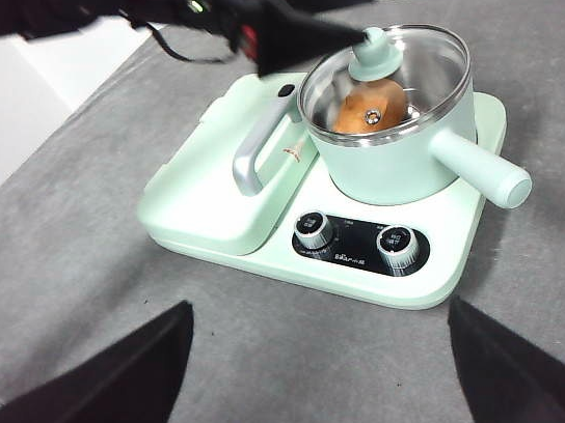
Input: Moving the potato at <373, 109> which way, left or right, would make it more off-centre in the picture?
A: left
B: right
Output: B: right
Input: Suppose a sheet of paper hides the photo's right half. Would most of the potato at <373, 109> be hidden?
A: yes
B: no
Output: A: yes
